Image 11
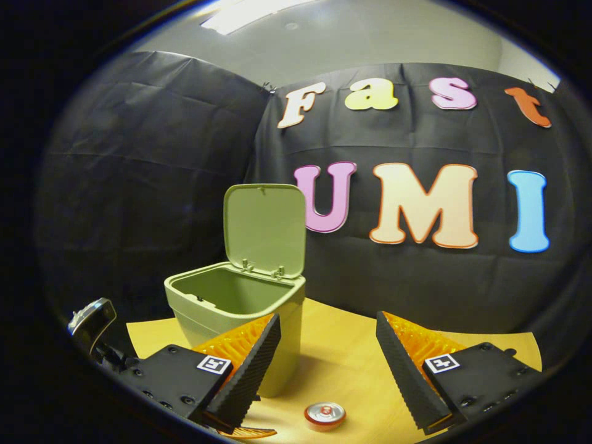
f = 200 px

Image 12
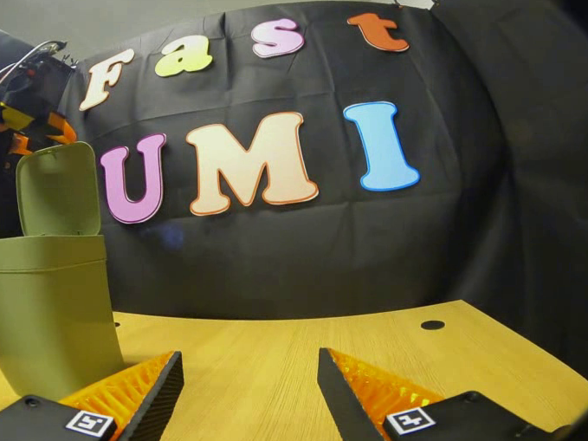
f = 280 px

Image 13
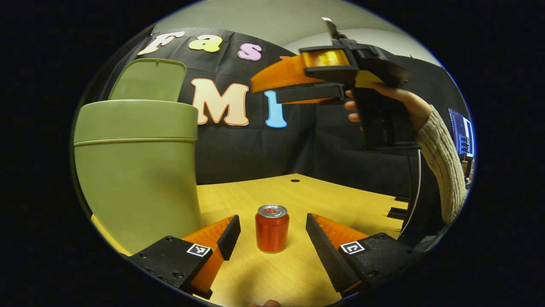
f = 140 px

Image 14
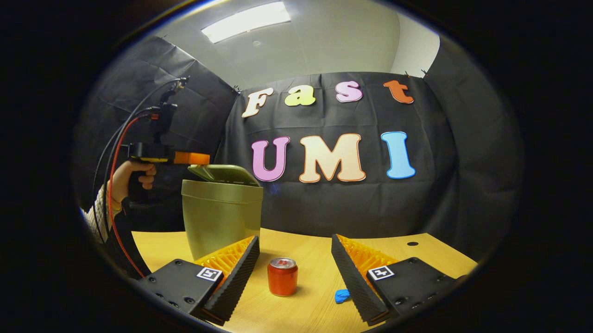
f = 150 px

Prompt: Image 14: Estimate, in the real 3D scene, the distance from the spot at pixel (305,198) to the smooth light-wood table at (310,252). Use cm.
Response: Roughly 36.7 cm.

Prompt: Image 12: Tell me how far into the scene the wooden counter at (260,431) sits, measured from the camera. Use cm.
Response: I'd estimate 25.0 cm.

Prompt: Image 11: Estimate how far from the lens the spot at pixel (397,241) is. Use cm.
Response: Depth: 60.5 cm.

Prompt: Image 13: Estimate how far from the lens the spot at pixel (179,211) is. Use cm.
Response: Close to 12.4 cm.

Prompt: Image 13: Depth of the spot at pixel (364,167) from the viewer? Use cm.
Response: Around 74.5 cm.

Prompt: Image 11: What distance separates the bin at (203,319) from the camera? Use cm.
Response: The bin at (203,319) sits about 21.9 cm away.

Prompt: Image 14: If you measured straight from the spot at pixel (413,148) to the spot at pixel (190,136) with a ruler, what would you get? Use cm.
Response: The distance is about 142.6 cm.

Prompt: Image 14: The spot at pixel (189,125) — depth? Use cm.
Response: I'd estimate 77.4 cm.

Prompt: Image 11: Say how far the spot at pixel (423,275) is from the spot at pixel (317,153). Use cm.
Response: That's roughly 72.7 cm.

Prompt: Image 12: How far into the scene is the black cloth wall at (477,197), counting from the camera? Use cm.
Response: The depth is 69.6 cm.

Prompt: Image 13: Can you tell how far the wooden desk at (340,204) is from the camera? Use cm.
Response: Maybe 41.4 cm.

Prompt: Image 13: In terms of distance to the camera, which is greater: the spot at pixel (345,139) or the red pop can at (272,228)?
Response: Probably the spot at pixel (345,139).

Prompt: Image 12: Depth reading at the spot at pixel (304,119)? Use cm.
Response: Around 78.9 cm.

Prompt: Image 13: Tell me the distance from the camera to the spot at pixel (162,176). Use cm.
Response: 10.8 cm from the camera.

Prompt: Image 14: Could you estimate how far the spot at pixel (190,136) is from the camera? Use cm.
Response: About 79.0 cm.

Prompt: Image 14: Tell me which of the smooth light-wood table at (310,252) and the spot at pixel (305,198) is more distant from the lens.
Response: The spot at pixel (305,198) is more distant.

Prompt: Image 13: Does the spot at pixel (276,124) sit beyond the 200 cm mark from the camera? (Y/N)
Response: N

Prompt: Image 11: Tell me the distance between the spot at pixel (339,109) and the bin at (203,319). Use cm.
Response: About 102.2 cm.

